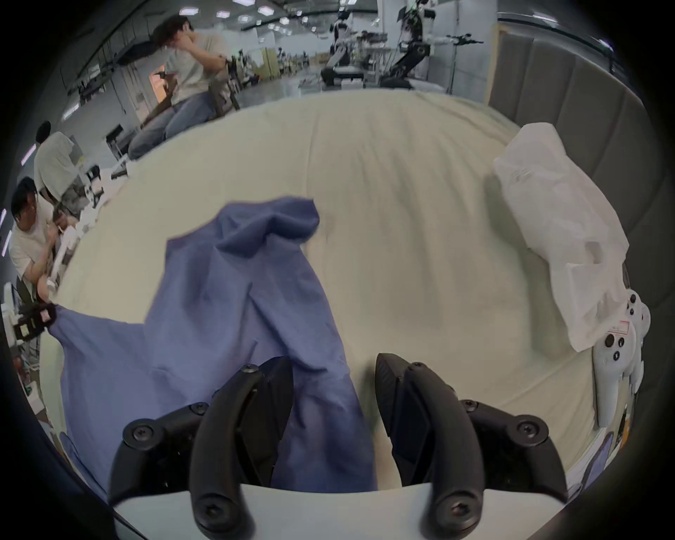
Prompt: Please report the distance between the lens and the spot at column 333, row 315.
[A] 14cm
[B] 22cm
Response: A

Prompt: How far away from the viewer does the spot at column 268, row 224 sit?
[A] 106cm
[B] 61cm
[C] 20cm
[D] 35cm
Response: C

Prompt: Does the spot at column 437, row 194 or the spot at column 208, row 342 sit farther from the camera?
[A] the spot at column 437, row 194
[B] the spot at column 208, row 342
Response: A

